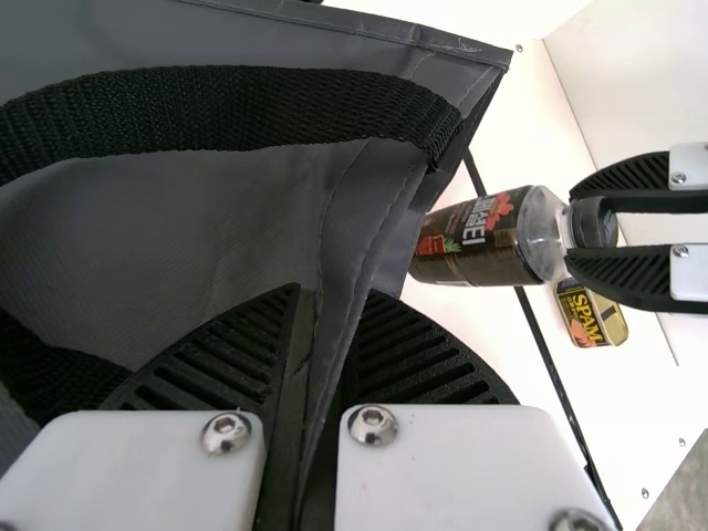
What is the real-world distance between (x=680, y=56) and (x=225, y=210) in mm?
700

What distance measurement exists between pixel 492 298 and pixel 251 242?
360mm

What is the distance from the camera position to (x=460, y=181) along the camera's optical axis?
543 millimetres

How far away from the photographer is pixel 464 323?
487mm

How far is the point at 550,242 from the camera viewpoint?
273mm

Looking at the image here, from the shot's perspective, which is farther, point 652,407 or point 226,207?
point 652,407

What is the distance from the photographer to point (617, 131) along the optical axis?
69.6 centimetres

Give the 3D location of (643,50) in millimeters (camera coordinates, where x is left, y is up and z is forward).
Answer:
(-435, 313, 642)

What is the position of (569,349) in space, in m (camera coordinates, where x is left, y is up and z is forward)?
(-0.287, -0.121, 0.573)

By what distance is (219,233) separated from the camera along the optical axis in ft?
0.802

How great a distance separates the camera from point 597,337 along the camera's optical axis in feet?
1.842

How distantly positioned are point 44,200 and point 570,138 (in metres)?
0.733

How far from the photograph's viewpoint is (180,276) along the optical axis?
225 millimetres

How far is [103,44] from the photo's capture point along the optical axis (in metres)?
0.244

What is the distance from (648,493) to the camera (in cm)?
58.4

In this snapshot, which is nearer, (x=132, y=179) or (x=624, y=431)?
(x=132, y=179)

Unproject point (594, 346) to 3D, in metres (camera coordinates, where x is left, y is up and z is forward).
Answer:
(-0.318, -0.117, 0.567)

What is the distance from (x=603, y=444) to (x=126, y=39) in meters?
0.670

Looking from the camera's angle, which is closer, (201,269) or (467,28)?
(201,269)

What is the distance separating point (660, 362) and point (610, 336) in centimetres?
21.5

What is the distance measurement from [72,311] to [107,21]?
0.168m

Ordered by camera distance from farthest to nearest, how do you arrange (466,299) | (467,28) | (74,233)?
(467,28) → (466,299) → (74,233)

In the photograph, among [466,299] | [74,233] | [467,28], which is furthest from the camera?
[467,28]
